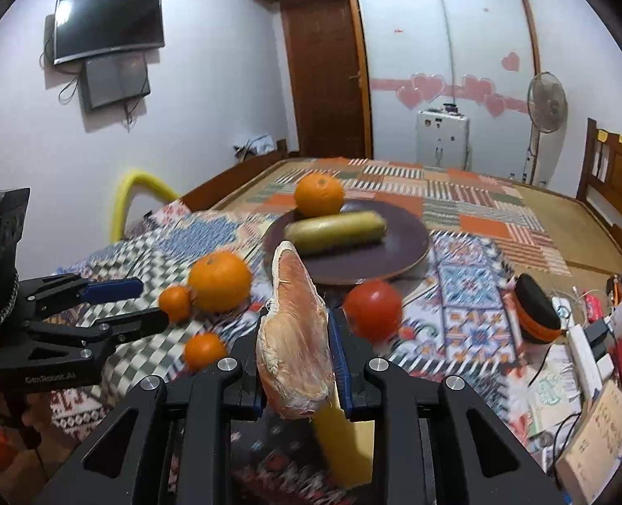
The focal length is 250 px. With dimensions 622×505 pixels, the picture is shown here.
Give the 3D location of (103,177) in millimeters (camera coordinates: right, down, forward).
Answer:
(-1041, -389, 927)

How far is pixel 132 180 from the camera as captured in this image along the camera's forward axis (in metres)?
1.075

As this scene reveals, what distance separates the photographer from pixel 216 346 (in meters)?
0.169

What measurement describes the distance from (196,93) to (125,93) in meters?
0.639

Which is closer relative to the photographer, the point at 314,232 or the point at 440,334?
the point at 440,334

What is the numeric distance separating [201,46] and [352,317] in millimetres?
2076

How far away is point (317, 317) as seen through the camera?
114 mm

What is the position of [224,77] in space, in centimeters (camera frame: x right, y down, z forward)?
(-67.2, -140.5, 159.1)

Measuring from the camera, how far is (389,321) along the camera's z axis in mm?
171

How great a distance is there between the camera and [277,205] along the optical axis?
900 millimetres

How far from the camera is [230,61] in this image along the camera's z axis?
1599 millimetres

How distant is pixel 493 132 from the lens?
4.838ft

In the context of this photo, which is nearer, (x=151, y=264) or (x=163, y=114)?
(x=151, y=264)

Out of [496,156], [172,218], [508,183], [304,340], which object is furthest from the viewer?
[496,156]

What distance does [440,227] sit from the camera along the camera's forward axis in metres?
0.680

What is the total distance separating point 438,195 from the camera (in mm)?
865

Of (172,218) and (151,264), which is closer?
(151,264)

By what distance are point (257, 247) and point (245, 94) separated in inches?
85.43

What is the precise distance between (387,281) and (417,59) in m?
2.073

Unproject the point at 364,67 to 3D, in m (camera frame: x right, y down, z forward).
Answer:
(0.441, -1.449, 1.582)

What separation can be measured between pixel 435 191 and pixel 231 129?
1.648m

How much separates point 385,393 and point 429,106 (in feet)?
7.110

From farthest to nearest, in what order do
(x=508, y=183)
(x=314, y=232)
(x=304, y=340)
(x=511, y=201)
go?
1. (x=508, y=183)
2. (x=511, y=201)
3. (x=314, y=232)
4. (x=304, y=340)
